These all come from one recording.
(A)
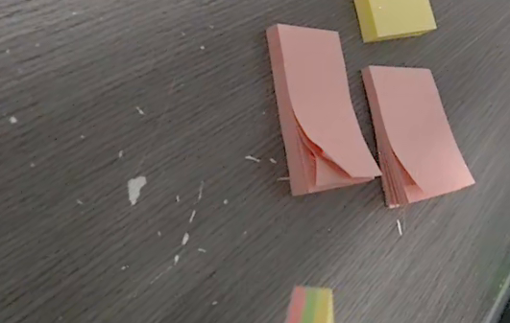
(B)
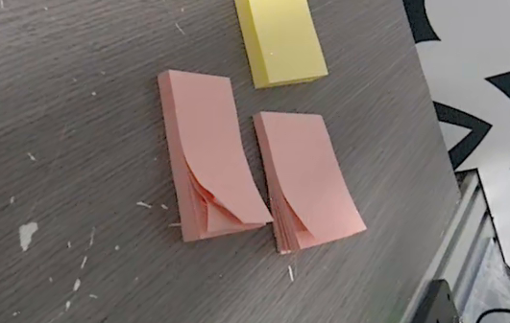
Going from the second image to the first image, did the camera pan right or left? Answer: left
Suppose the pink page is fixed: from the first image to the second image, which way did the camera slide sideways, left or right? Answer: right
